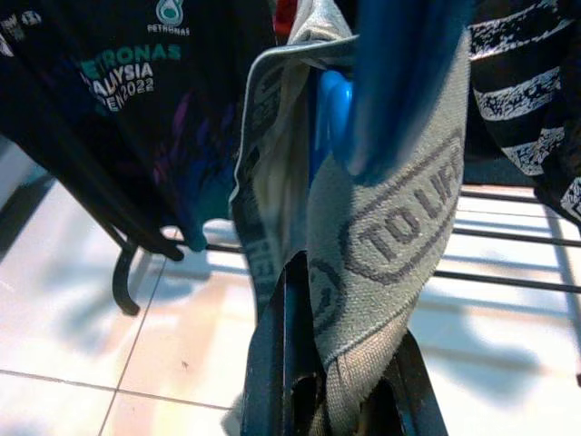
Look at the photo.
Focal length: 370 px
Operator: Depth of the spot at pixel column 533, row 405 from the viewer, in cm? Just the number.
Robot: 72.3
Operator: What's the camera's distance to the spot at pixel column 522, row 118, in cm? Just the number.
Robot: 34.4
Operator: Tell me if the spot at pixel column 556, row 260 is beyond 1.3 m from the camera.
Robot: No.
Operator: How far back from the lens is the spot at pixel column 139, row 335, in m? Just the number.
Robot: 0.847
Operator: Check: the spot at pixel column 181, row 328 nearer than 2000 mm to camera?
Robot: Yes.
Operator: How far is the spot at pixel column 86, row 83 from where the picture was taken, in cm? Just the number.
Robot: 45.2
